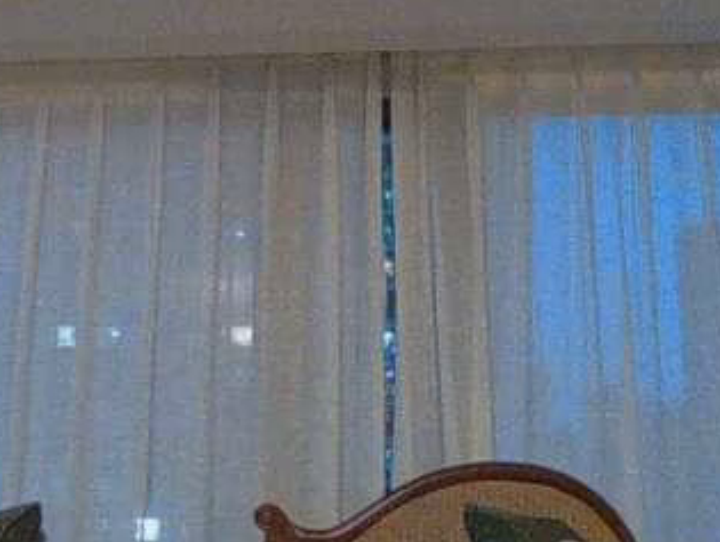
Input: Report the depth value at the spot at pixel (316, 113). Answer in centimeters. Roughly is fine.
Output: About 292 centimeters.
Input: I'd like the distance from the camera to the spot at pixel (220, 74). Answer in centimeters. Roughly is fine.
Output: About 294 centimeters.
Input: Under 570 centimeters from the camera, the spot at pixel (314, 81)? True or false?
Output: True.
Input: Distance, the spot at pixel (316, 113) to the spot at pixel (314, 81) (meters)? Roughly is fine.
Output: About 0.11 meters.
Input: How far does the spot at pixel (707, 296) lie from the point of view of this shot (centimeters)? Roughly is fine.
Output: About 284 centimeters.
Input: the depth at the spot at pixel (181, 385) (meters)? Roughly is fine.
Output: About 2.72 meters.
